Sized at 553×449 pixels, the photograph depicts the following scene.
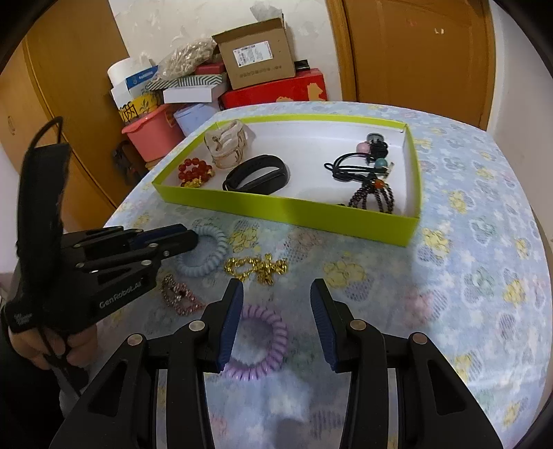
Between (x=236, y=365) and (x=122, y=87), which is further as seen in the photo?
(x=122, y=87)

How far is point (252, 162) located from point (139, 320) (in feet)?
0.65

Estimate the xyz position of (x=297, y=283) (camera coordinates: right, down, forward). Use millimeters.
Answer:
(15, 36, 145)

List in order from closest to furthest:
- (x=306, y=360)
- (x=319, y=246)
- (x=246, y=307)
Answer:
(x=306, y=360), (x=246, y=307), (x=319, y=246)

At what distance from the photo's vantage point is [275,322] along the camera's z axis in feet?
0.41

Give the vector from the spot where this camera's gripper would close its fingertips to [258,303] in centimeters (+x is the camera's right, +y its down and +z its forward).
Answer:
(-1.3, 1.3, 1.3)

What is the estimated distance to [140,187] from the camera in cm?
30.5

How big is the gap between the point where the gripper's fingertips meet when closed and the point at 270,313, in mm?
17

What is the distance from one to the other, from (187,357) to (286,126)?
11.00 inches

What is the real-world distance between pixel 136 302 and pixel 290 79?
2.612 ft

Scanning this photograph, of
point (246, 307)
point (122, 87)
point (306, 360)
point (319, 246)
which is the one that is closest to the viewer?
point (306, 360)

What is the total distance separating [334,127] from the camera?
0.23 m

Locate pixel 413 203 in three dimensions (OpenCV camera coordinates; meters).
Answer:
(0.106, -0.022, 0.138)

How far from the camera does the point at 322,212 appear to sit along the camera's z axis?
148 mm

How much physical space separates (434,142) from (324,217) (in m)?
0.22

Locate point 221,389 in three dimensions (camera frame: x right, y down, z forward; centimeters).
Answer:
(-3.6, 10.3, 10.8)

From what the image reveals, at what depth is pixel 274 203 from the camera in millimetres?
162

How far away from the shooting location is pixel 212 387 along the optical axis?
0.11 m

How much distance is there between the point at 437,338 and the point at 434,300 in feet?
0.09

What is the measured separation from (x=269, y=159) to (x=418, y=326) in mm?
210

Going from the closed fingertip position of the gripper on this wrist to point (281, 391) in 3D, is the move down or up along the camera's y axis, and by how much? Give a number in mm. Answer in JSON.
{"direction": "down", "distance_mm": 59}

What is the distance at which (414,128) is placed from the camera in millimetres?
236

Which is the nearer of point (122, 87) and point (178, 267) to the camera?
point (178, 267)

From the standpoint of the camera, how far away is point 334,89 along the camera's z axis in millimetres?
768

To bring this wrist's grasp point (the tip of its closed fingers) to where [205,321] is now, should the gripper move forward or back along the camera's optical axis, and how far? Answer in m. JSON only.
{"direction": "back", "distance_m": 0.048}

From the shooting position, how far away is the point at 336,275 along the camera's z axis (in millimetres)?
142

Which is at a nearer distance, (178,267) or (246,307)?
(246,307)
